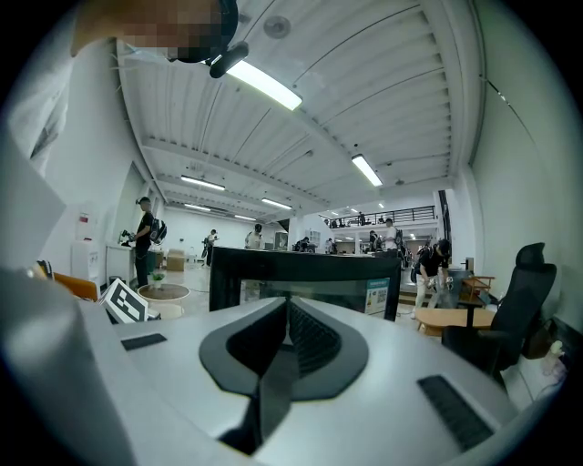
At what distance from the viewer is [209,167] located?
291.8cm

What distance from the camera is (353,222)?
4297 millimetres

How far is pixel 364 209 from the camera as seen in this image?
4058mm

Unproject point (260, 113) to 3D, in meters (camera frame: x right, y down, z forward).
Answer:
(-0.425, -1.622, 1.551)

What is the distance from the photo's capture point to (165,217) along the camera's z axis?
3.946 meters

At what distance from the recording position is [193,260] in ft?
15.016

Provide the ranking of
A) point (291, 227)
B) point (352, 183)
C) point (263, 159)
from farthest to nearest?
point (291, 227)
point (352, 183)
point (263, 159)

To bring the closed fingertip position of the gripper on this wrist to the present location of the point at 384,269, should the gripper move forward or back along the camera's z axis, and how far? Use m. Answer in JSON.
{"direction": "forward", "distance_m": 0.163}

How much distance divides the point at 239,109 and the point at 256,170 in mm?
1602

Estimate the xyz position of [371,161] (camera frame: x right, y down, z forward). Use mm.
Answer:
(1547, -1341, 2311)

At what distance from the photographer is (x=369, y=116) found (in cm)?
140.8

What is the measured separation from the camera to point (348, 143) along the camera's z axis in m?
1.985

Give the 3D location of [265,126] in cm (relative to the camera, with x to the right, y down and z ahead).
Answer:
(-39.6, -158.1, 178.3)

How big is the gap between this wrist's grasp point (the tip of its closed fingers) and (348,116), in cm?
224.4

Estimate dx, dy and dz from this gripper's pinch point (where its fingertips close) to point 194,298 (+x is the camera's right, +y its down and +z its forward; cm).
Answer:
(-160.6, 107.5, 177.5)

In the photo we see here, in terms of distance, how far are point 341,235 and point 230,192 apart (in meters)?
3.922

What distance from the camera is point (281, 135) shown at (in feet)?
6.441

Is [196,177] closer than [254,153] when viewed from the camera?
No

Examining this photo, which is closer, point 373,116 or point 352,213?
point 373,116

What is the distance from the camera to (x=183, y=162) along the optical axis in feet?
8.514

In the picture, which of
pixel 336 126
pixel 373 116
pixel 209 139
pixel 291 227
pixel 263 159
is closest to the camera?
pixel 373 116

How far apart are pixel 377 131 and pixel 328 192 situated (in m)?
2.287

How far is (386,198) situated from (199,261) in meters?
6.546

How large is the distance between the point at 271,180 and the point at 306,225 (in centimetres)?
177.7

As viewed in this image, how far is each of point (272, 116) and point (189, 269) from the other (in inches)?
197.24

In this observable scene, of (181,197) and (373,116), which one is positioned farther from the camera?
(181,197)

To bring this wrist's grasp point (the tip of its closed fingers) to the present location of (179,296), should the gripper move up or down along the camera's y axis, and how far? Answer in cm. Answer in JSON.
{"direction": "down", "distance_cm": 77.1}
